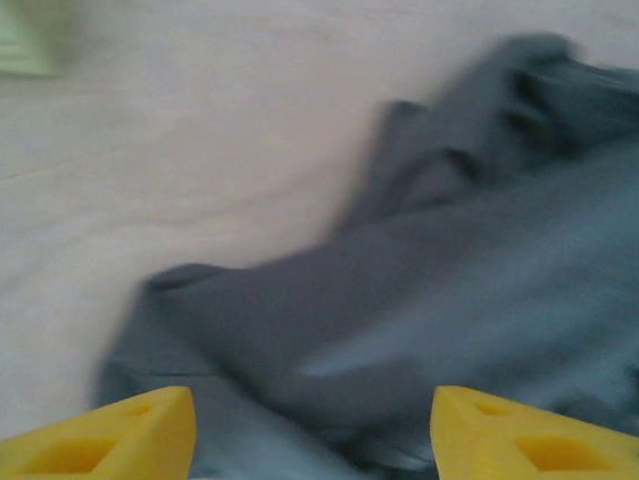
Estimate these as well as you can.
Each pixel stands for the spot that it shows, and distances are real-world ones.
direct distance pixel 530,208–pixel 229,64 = 0.198 metres
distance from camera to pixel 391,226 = 0.242 metres
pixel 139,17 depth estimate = 0.276 metres
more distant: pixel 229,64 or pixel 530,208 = pixel 229,64
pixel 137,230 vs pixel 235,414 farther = pixel 137,230
